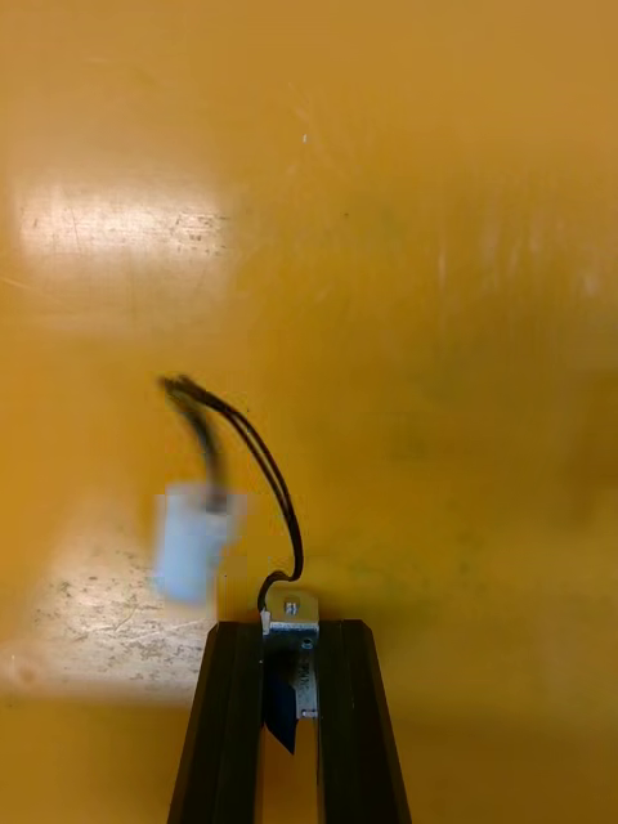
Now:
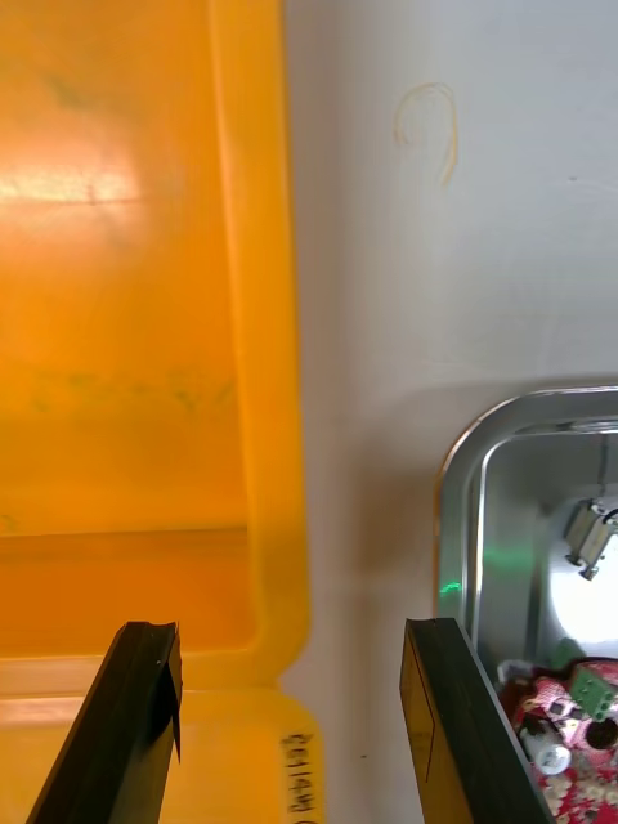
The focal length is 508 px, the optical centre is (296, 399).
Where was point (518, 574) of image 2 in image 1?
out of view
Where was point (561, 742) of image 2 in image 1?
out of view
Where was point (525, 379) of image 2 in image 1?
out of view
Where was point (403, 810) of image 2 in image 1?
out of view
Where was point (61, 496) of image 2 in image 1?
out of view
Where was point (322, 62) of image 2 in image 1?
out of view
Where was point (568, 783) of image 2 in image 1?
out of view
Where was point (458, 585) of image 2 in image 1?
out of view
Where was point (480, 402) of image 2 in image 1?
out of view
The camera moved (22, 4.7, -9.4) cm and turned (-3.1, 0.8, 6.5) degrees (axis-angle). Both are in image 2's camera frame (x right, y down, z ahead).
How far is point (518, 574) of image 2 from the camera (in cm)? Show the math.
In image 1: out of view, so can't triangulate
Depth by eye ≈ 22.4 cm
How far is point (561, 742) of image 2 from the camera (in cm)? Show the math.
In image 1: out of view, so can't triangulate
Depth by eye ≈ 22.4 cm
